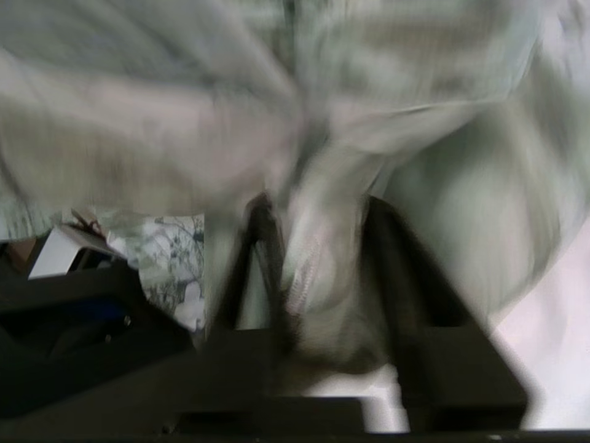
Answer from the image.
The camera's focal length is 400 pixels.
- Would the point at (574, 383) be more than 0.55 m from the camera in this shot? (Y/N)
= N
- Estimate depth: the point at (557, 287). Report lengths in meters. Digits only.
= 0.260
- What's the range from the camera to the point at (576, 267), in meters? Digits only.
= 0.255
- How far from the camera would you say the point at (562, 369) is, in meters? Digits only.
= 0.265
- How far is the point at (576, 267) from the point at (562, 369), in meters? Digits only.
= 0.071
